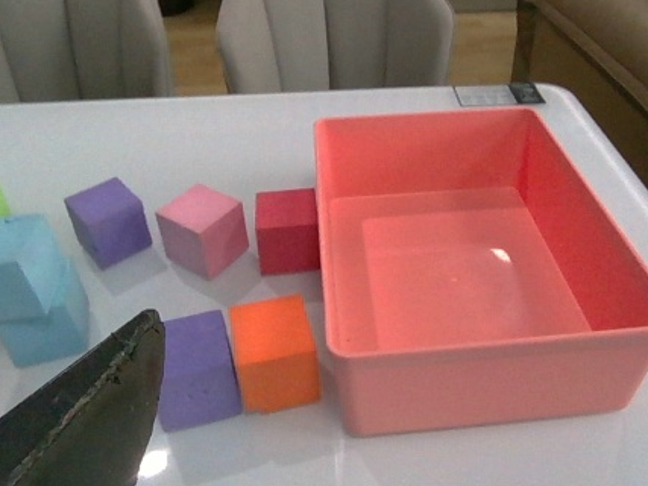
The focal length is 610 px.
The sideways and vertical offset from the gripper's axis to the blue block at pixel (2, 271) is 27.2 cm to the left and 19.9 cm down.
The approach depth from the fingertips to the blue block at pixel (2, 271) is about 27.1 cm.
